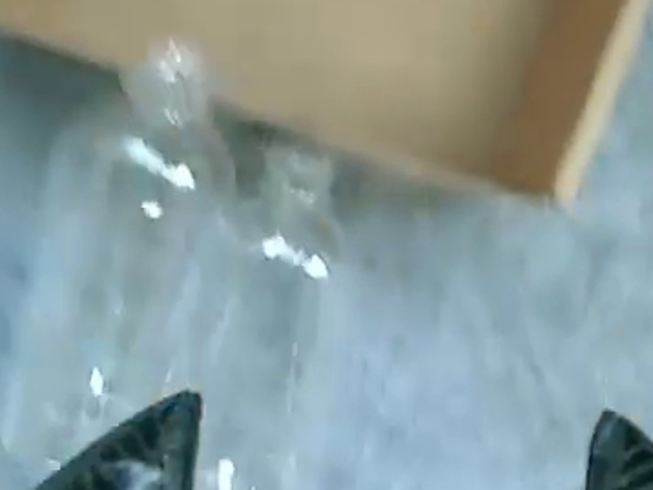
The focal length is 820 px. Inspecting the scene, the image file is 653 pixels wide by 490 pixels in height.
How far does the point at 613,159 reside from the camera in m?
0.241

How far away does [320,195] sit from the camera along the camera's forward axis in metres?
0.233

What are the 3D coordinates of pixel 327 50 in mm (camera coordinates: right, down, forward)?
(0, -54, 229)

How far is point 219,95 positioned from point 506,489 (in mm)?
143

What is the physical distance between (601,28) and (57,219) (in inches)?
5.89

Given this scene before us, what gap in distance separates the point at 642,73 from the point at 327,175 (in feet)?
0.308

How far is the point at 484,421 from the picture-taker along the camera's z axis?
0.243 m

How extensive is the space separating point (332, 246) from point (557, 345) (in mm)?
72

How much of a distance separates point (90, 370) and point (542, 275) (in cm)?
13.3

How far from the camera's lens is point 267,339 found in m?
0.234

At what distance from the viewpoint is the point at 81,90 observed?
0.733ft

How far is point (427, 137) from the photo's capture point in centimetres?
23.3

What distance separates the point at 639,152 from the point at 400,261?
0.075 m

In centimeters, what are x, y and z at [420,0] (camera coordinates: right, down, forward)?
(2.6, -6.7, 23.1)

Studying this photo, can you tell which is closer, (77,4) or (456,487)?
(77,4)

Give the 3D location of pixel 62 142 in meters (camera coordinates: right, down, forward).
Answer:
(-0.073, -0.028, 0.224)

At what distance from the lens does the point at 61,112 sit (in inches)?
8.80

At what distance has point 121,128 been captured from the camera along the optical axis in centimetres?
22.5

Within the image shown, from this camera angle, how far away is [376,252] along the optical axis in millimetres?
236
